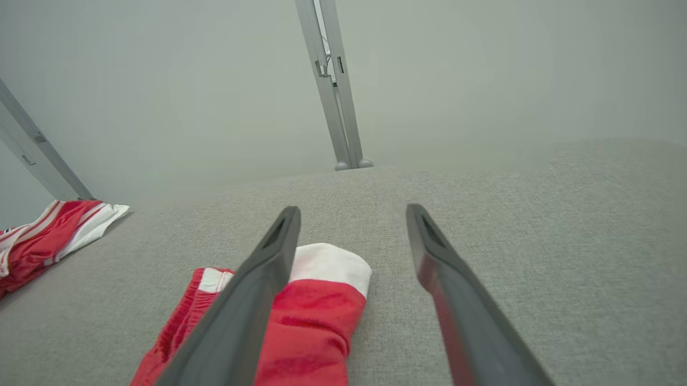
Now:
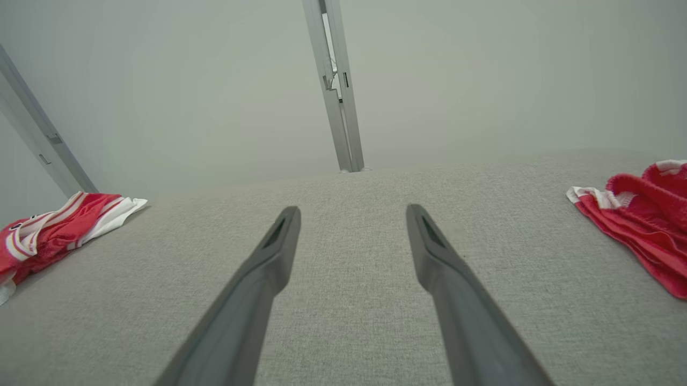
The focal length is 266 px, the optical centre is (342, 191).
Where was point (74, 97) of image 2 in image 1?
[53, 93]
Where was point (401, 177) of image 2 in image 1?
[403, 177]
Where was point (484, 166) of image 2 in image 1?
[496, 163]
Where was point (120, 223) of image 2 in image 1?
[100, 233]
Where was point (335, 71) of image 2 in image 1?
[328, 54]
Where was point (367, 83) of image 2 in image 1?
[364, 67]
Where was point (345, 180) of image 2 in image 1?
[343, 180]
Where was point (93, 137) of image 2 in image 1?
[77, 134]
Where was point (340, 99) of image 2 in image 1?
[334, 84]
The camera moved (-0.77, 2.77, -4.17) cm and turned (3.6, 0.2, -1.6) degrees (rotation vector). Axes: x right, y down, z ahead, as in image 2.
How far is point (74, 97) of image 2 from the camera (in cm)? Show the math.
Same point in image 1: (53, 93)
Lens distortion: too large to triangulate
Depth ≈ 79.6 cm
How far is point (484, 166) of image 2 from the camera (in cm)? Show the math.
Same point in image 1: (496, 163)
Lens distortion: small
Corrected for the turn = (496, 163) rotated by (-3.6, -0.2, 1.6) degrees = (495, 184)
Disparity in y = 184 − 166 = 18 px
Pixels from centre = 184 − 191 = -7 px
Depth = (focal length × move down − pixels from centre × move ahead) / disparity = (266 × 2.77 − (-7) × (-4.17)) / 18 = (736.82 − 29.19) / 18 = 707.63 / 18 = 39.3 cm
